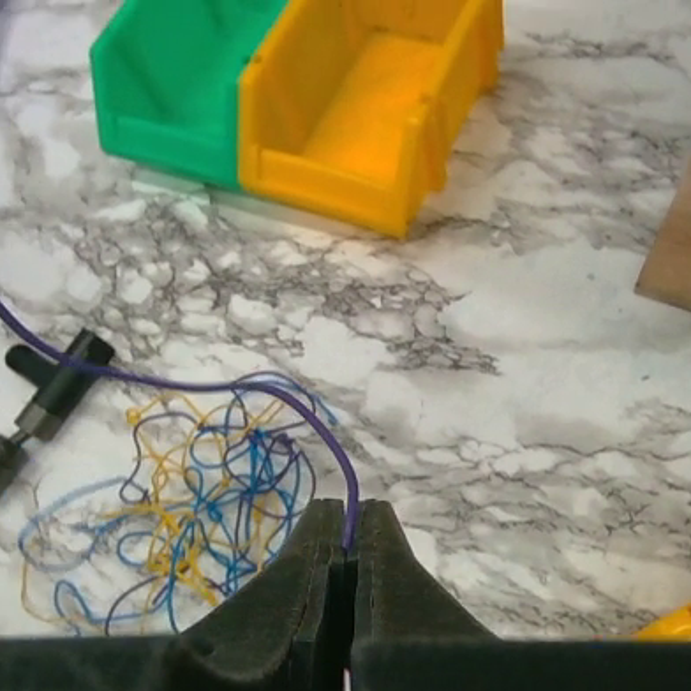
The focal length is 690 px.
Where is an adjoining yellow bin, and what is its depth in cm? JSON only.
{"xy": [360, 89], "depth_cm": 49.5}
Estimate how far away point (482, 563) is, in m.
0.367
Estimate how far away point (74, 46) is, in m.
0.583
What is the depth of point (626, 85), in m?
0.455
